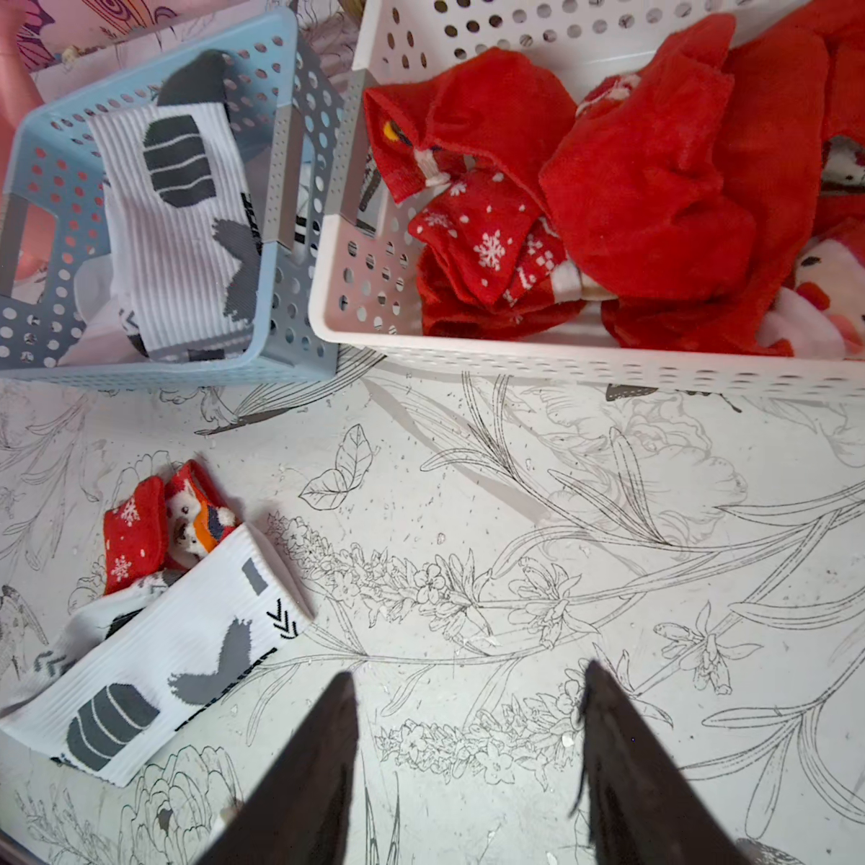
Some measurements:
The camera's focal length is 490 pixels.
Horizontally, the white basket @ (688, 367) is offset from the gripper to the right.
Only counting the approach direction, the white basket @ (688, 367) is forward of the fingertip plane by 4.5 inches.
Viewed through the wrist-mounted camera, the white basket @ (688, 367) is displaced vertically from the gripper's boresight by 0.9 inches up.
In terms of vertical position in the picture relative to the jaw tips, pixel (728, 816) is further down.
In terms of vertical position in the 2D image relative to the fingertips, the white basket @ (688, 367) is further up.
